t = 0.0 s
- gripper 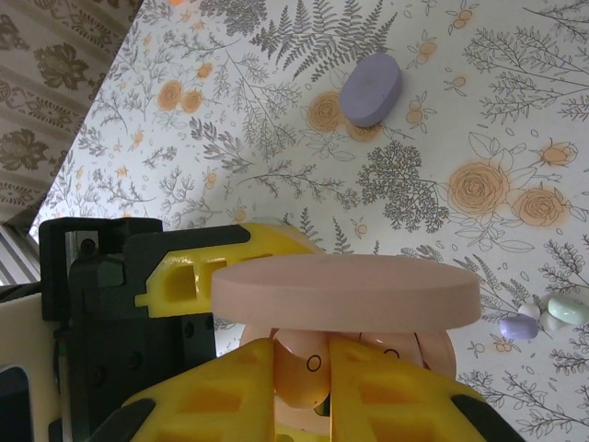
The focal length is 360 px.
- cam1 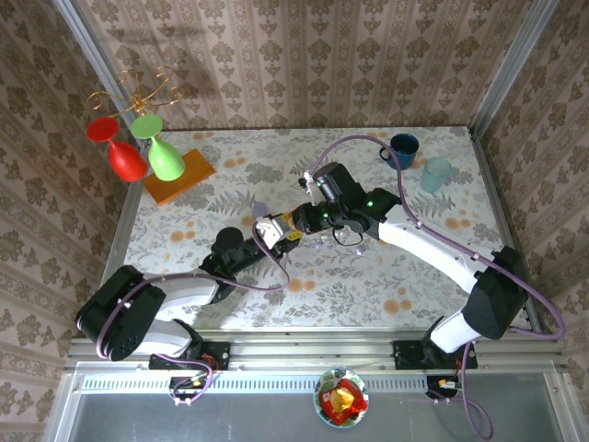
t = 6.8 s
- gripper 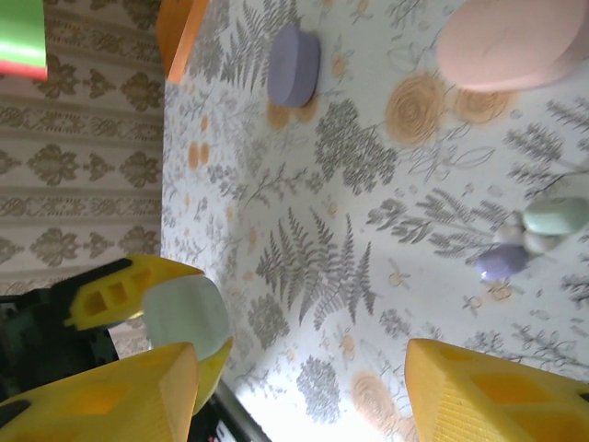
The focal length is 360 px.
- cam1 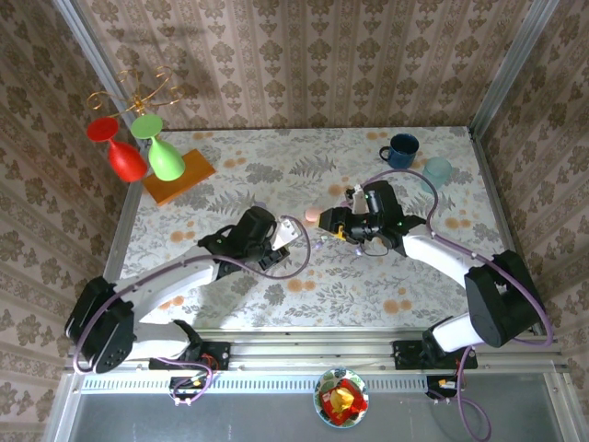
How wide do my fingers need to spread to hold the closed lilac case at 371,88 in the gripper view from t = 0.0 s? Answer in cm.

4.5 centimetres

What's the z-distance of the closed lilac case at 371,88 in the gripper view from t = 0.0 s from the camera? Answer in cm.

29.0 centimetres

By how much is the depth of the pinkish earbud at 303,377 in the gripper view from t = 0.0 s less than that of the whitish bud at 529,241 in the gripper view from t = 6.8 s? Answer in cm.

7.2 centimetres

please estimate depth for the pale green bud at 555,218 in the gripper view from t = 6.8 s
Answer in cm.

14.5 centimetres

